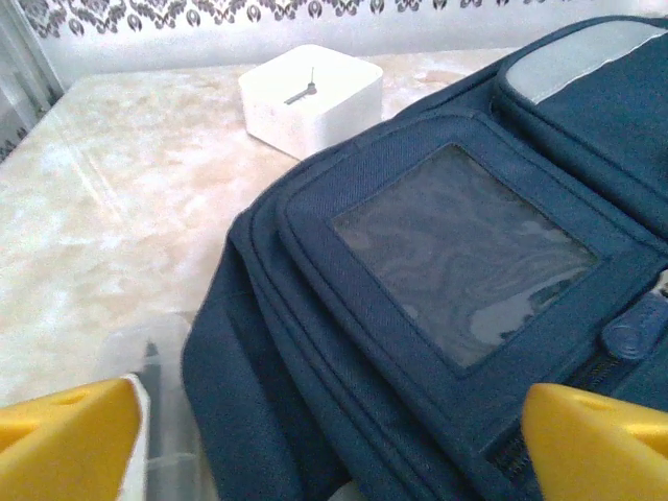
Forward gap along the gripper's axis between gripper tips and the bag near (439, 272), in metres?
Approximately 0.071 m.
